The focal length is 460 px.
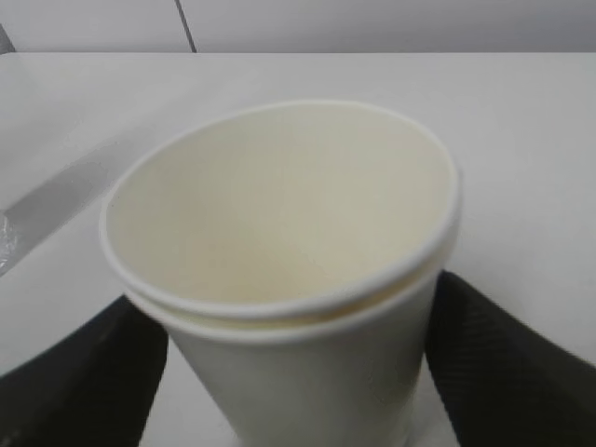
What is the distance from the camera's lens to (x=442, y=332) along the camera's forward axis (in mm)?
104

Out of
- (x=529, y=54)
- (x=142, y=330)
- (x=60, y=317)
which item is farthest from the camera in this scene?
(x=529, y=54)

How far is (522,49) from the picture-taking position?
34.8 cm

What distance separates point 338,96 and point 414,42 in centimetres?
10.3

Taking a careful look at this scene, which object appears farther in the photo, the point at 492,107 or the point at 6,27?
the point at 6,27

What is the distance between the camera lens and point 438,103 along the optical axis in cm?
29.3

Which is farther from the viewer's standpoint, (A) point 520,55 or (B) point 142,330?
(A) point 520,55

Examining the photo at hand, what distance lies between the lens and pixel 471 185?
22.3cm

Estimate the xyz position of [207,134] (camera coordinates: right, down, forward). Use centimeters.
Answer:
(-2.3, -1.8, 11.2)

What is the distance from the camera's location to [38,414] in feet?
0.21

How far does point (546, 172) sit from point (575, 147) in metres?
0.03

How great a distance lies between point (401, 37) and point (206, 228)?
328 mm

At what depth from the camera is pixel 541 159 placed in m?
0.23

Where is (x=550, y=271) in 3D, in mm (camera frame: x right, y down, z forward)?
(95, 25, 174)

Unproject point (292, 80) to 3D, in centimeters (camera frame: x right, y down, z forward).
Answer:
(-0.6, -10.4, 37.8)

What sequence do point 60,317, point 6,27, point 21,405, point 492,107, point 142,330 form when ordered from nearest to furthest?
point 21,405
point 142,330
point 60,317
point 492,107
point 6,27

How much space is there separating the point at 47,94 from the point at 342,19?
33.2cm

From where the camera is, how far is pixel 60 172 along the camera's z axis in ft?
1.12

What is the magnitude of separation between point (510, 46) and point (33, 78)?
0.54 meters

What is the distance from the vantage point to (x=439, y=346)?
0.10m

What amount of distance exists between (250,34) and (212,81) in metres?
0.08

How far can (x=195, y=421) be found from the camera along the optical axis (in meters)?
0.16

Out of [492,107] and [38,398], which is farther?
[492,107]
